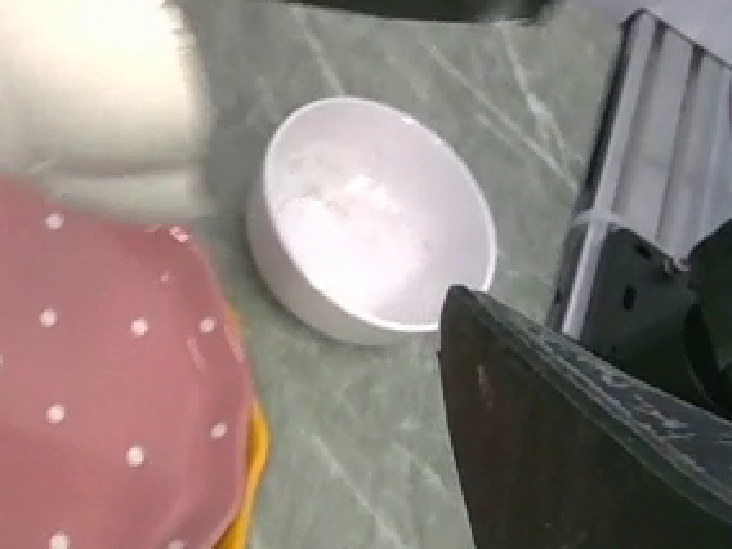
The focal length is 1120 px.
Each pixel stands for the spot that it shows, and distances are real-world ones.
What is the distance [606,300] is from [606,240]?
39mm

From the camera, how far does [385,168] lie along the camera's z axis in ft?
1.698

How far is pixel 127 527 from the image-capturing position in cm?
38.8

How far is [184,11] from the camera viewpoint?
54.0 centimetres

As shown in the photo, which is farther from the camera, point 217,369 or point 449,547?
point 449,547

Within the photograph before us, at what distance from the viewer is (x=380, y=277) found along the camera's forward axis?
509mm

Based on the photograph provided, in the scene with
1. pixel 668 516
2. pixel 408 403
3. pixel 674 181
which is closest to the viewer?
pixel 668 516

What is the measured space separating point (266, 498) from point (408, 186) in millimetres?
158

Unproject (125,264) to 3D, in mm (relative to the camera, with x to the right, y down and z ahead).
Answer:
(-94, -4, 425)

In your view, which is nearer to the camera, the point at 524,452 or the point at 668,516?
the point at 668,516

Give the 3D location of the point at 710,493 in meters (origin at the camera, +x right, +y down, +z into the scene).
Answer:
(0.025, 0.016, 0.089)

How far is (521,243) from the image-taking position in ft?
1.930

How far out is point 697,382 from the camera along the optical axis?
0.501m

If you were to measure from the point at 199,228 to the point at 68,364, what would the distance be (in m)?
0.111

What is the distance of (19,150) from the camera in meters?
0.223

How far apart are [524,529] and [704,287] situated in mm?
384

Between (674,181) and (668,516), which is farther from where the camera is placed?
(674,181)

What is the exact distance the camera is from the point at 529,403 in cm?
11.9

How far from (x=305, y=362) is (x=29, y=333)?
0.442 ft

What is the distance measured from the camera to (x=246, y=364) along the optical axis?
42.8cm

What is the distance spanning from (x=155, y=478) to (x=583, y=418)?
316 millimetres

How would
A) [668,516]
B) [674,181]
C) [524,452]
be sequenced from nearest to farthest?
[668,516]
[524,452]
[674,181]

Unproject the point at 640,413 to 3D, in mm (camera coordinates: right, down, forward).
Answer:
(24, 12, 107)
